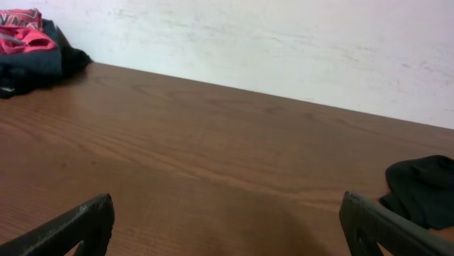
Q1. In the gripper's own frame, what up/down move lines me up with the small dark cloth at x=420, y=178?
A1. It's 5.9 inches down in the gripper's frame.

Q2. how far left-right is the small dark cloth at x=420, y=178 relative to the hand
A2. 11.9 inches right or so.

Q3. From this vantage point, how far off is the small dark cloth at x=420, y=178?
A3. Roughly 14.0 inches from the viewpoint.

